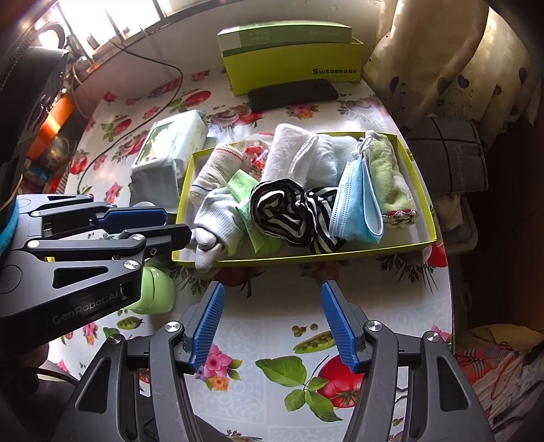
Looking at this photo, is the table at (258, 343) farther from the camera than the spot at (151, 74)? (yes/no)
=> no
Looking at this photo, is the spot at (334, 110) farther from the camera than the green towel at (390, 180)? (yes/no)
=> yes
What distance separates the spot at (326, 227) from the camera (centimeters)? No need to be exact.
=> 19 cm
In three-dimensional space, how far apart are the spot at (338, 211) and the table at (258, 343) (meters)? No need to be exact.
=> 0.15 m
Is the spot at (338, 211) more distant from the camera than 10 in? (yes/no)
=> no
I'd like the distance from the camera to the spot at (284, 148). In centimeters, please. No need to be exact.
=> 21 cm
